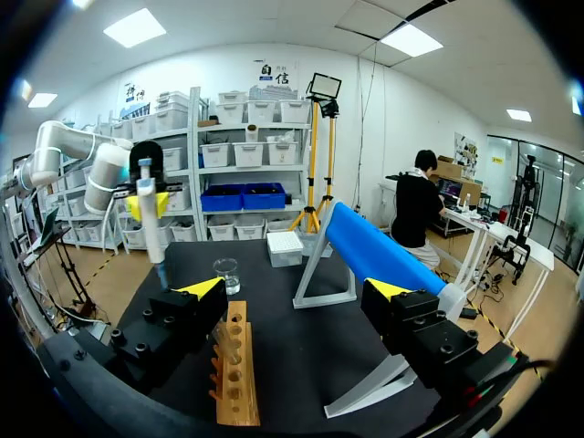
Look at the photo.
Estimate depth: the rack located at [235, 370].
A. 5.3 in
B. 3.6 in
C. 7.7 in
C. 7.7 in
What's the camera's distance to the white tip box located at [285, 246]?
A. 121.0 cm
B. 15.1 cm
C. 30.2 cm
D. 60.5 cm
D. 60.5 cm
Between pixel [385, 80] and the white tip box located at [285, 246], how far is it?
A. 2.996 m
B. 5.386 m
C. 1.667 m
A. 2.996 m
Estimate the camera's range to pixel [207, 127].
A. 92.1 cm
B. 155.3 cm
B. 155.3 cm
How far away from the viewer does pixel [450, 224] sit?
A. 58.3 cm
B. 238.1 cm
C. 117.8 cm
B. 238.1 cm
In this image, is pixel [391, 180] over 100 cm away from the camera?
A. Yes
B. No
A. Yes
